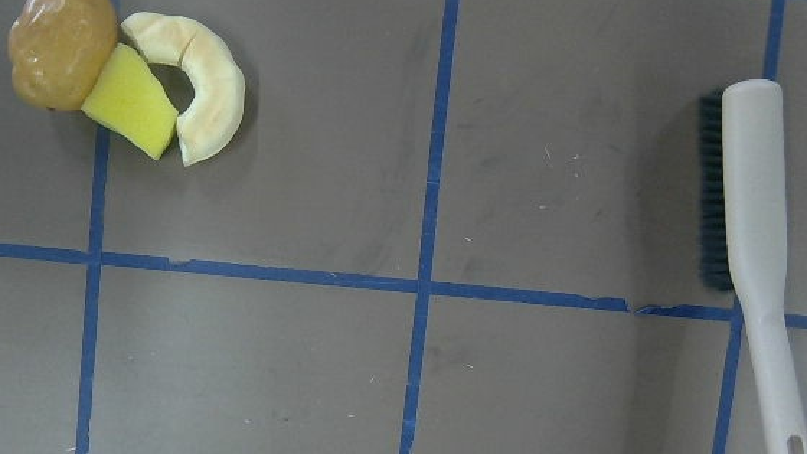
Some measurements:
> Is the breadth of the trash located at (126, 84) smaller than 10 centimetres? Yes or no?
yes
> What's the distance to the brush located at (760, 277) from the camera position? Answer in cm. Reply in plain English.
From where the picture was taken, the brush located at (760, 277) is about 43.8 centimetres away.
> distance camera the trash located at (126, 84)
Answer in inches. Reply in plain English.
Looking through the camera, the trash located at (126, 84) is about 17.9 inches away.
